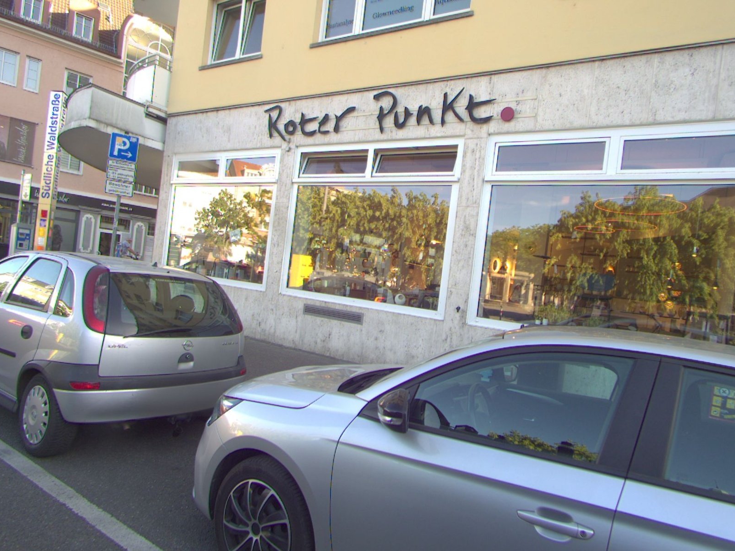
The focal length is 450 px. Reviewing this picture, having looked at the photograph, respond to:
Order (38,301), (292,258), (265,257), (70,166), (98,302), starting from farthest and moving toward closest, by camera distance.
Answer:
(70,166) → (265,257) → (292,258) → (38,301) → (98,302)

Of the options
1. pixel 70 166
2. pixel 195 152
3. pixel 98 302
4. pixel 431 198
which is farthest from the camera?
pixel 70 166

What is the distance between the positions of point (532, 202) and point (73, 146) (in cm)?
1136

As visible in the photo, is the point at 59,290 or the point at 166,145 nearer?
the point at 59,290

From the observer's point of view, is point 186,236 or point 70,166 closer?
point 186,236

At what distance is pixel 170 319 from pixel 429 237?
32.3 feet

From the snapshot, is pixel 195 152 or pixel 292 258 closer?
pixel 292 258

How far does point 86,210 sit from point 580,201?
974 inches

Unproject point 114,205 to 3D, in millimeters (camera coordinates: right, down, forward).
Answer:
(-13704, -3652, 25388)

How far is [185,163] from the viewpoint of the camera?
10601mm

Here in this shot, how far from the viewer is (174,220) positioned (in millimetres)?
10412

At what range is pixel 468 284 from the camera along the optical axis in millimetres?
6371

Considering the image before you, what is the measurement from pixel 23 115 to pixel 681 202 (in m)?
27.9

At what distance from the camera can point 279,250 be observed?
8.38 m

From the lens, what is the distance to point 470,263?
20.9ft

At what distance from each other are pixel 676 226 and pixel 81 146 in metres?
15.4

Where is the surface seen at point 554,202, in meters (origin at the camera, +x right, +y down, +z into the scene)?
(4.75, -1.78, 11.35)

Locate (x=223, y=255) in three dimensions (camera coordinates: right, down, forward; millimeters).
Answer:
(-2948, -389, 9492)

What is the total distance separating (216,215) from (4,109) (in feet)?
61.4

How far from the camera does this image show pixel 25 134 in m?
23.1

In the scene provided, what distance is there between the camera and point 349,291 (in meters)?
8.00

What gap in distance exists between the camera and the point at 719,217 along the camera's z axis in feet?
31.2

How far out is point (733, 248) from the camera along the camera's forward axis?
25.5ft
